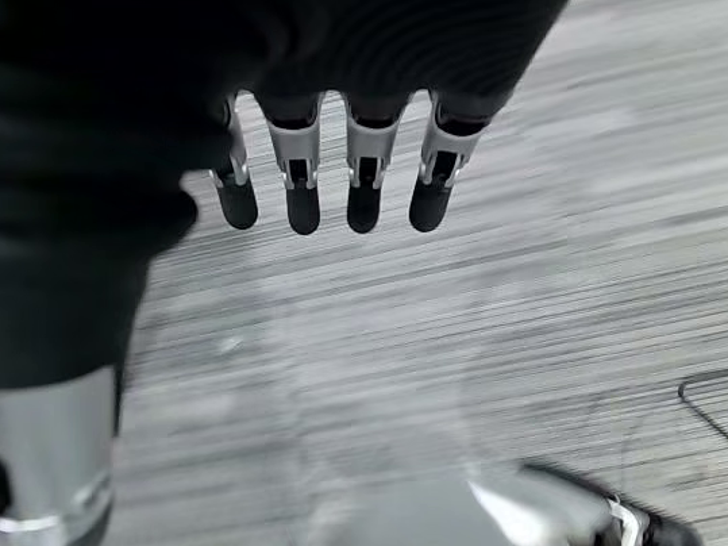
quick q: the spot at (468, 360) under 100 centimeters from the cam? yes
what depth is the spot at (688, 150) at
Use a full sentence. Measured from the camera, the spot at (688, 150) is 68.5 centimeters away.
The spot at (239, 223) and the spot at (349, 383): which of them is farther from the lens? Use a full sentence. Of the spot at (239, 223) and the spot at (349, 383), the one sitting further away is the spot at (349, 383).
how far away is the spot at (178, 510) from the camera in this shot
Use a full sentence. Along the camera's viewing axis, the spot at (178, 510) is 53.7 centimeters out.
